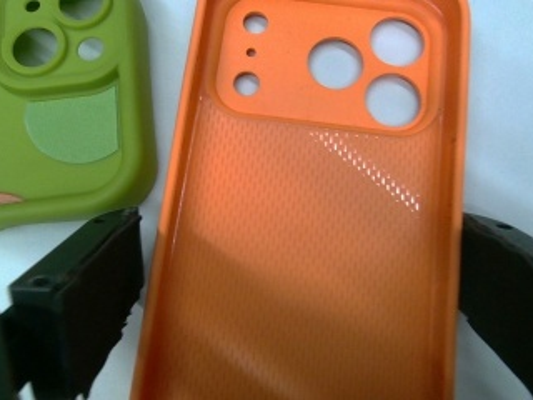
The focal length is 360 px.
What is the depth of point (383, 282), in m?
0.086
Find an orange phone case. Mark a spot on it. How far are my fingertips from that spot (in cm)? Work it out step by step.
Where the fingertips would meet: at (286, 221), depth ≈ 11.2 cm
Orange phone case: at (305, 207), depth ≈ 8.9 cm
Forward = object depth - fingertip depth = 8.9 - 11.2 = -2.3 cm
Right of the fingertips ≈ 0.3 cm
Down from the fingertips ≈ -0.5 cm
Total distance = √(forward² + right² + down²) = √((-2.3)² + 0.3² + (-0.5)²) = 2.4 cm
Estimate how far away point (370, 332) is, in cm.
8.4
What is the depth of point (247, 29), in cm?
9.9
